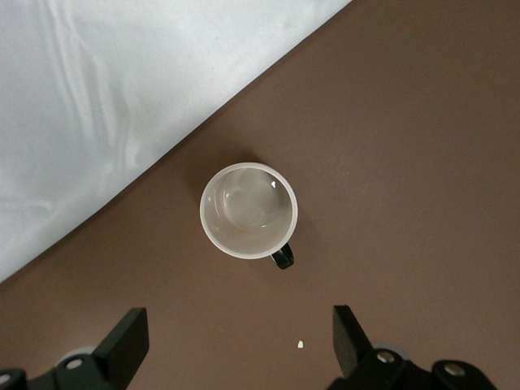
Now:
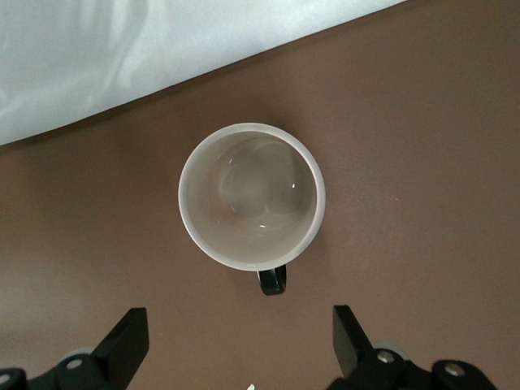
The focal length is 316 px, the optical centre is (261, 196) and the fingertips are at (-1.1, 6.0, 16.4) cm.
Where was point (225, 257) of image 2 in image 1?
[245, 253]
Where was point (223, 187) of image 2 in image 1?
[227, 211]
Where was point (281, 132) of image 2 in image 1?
[251, 164]
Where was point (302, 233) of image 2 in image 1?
[289, 221]
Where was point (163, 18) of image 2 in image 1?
[142, 110]
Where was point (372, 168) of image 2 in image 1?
[323, 158]
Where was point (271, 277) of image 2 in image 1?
[281, 255]
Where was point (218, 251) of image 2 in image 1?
[239, 251]
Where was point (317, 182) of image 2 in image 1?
[285, 186]
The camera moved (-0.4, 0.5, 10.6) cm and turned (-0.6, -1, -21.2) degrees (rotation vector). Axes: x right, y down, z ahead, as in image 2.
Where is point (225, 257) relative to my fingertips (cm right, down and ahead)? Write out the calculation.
Match in image 1: (245, 253)
Lens distortion: small
With the camera's turn undone = (245, 253) rotated by (0.6, 1, 21.2) degrees = (232, 241)
Shift in y = 241 − 257 = -16 px
Pixels from centre = 241 − 196 = 45 px
Depth = (focal length × move down − pixels from centre × move ahead) ÷ shift = (316 × 0.5 − 45 × 10.6) ÷ (-16) = (158 − 477) ÷ (-16) = -319 ÷ (-16) = 19.9 cm
Right of the camera = (x − centre x) × depth ÷ focal length = (225 − 261) × 19.9 ÷ 316 = -2.3 cm
Down from the camera = (y − centre y) × depth ÷ focal length = (257 − 196) × 19.9 ÷ 316 = 3.8 cm
From the fingertips = (right, down, depth) − fingertips = (-2.3, 3.8, 19.9) − (-1.1, 6.0, 16.4) = (-1.2, -2.2, 3.5) cm
If I closed now, would that point be between the fingertips? no
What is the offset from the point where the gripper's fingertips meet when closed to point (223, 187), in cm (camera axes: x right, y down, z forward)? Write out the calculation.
Match in image 1: (227, 211)
Lens distortion: small
With the camera's turn undone = (227, 211) rotated by (0.6, 1, 21.2) degrees = (230, 195)
Shift in y = 195 − 187 = 8 px, too small to triangulate
Depth ≈ 28.9 cm
Right of the camera = (x − centre x) × depth ÷ focal length = (223 − 261) × 28.9 ÷ 316 = -3.5 cm
Down from the camera = (y − centre y) × depth ÷ focal length = (187 − 196) × 28.9 ÷ 316 = -0.8 cm
From the fingertips = (right, down, depth) − fingertips = (-3.5, -0.8, 28.9) − (-1.1, 6.0, 16.4) = (-2.4, -6.8, 12.5) cm
If I closed now, would that point be between the fingertips? no
